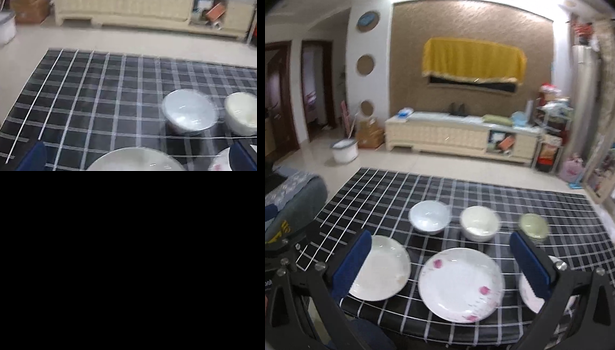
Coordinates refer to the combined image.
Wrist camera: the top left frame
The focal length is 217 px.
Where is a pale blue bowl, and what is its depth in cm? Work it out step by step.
Position in the image: (190, 111)
Edges: (178, 89), (200, 132)
Size in the image = √((200 − 178)² + (132 − 89)²) = 48 px
Physical size ≈ 10.5 cm
Distance = focal length × physical size / size in the image = 217 × 10.5 / 48 = 47.5 cm
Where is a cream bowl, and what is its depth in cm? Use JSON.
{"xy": [246, 113], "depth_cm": 47.3}
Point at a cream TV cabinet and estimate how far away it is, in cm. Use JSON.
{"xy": [154, 6], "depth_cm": 169.1}
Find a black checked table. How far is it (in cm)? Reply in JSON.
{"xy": [98, 94], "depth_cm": 52.3}
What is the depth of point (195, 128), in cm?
44.0
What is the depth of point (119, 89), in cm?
54.6
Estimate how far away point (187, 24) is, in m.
1.785
